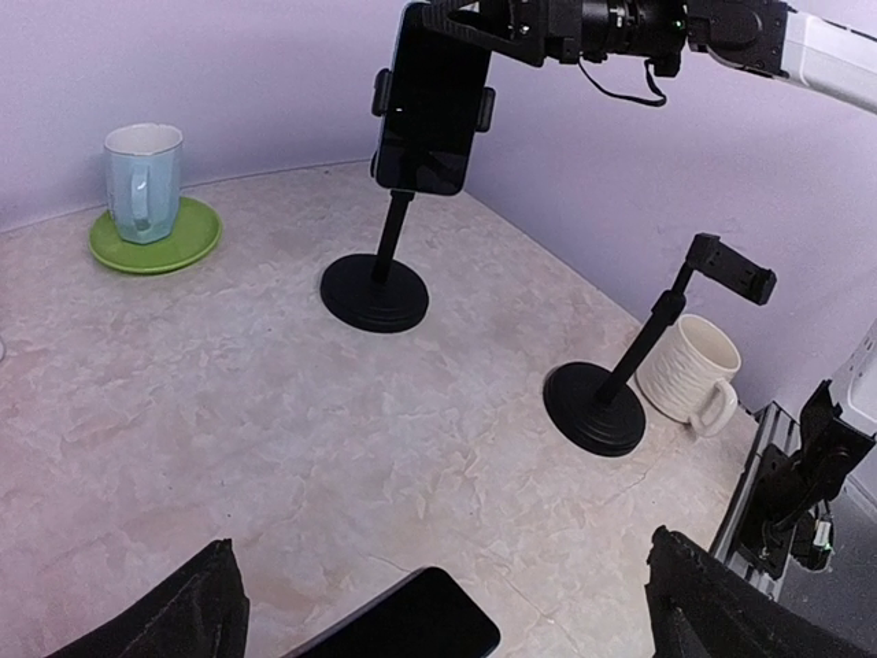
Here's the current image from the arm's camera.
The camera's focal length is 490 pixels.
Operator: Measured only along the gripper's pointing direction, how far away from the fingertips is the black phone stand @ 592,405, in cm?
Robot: 30.4cm
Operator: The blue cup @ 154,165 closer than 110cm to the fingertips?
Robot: Yep
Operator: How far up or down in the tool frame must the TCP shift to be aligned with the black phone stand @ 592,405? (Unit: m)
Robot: 0.173m down
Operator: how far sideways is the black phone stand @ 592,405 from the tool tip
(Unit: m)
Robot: 0.146m to the right
